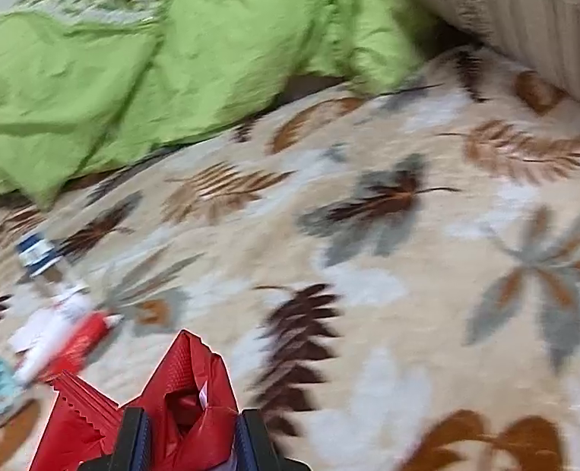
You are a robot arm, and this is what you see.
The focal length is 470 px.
Q1. I'm wondering how far the spot at pixel (340, 125) is from the crumpled red wrapper at (188, 420).
A: 13.5 in
B: 20.7 in
A1. B

Q2. Is the crumpled red wrapper at (188, 420) in front of the spot at pixel (528, 424), as seen from the camera?
A: Yes
B: No
A2. A

Q3. what is distance of the spot at pixel (451, 216) to the camera
A: 15.4 in
B: 9.3 in
A3. A

Q4. If you stretched a string from the spot at pixel (528, 424) straight to the spot at pixel (536, 222), how long would it be?
A: 7.3 in
B: 4.6 in
C: 1.9 in
D: 2.9 in
A4. A

Q5. I need to know if the spot at pixel (340, 125) is closer than 33 in to the camera.
A: No
B: Yes
A5. B

Q6. What distance is the spot at pixel (212, 405) from the camera at?
A: 7.2 in
B: 4.9 in
C: 10.6 in
D: 3.3 in
A6. B

Q7. How far back from the lens is the spot at pixel (259, 171)?
A: 21.7 in
B: 3.3 in
C: 11.6 in
D: 6.2 in
A7. A

